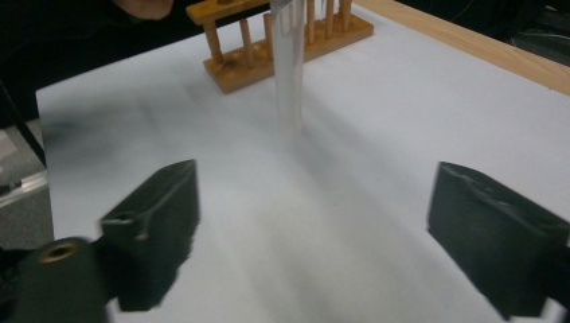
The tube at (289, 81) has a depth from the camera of 25.4 centimeters.
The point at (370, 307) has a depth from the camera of 19.5 centimeters.
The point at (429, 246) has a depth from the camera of 21.8 centimeters.
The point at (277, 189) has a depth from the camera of 26.4 centimeters.
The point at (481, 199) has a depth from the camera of 7.1 centimeters.
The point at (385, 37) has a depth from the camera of 42.5 centimeters.
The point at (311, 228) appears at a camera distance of 23.6 centimeters.
